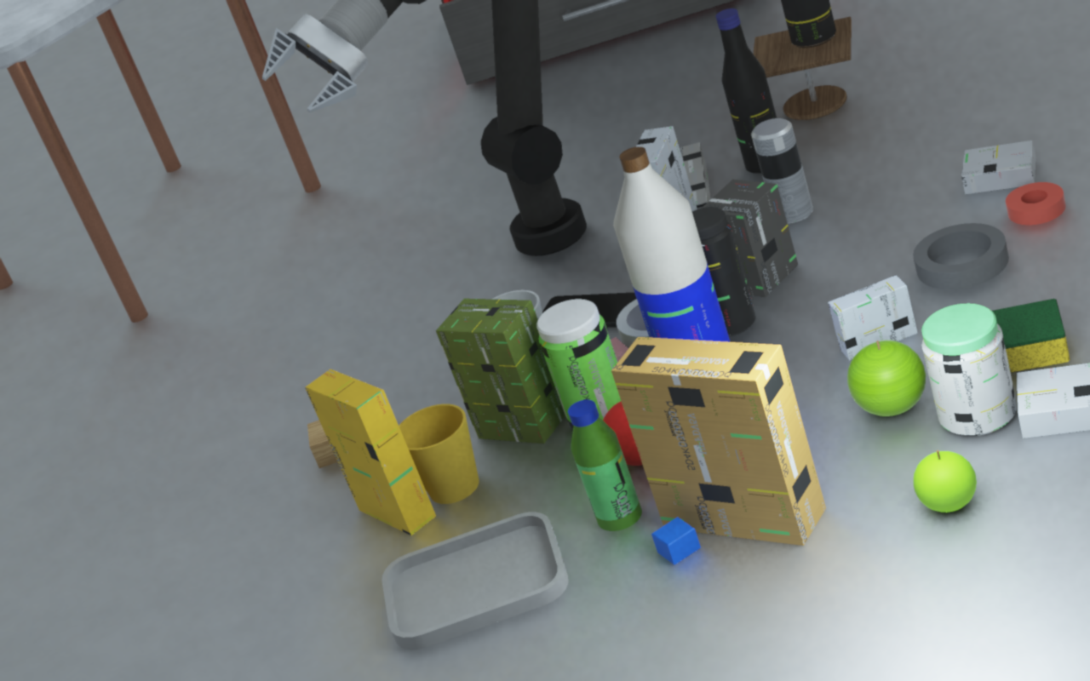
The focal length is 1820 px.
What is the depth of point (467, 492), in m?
2.093
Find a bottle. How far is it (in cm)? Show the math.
Location: (743, 86)
Edges: (725, 96), (767, 84)
Span in the image = sqrt((767 - 725)^2 + (96 - 84)^2) = 44 px
Real span: about 5.9 cm
Distance = focal length * real span / span in the image = 1820 * 5.9 / 44 = 244.0 cm
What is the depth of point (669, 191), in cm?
200.5
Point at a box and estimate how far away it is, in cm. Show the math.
Location: (370, 450)
Edges: (336, 371), (408, 533)
Span in the image = sqrt((408 - 336)^2 + (533 - 371)^2) = 177 px
Real span: about 20.1 cm
Distance = focal length * real span / span in the image = 1820 * 20.1 / 177 = 206.7 cm
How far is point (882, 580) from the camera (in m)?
1.766
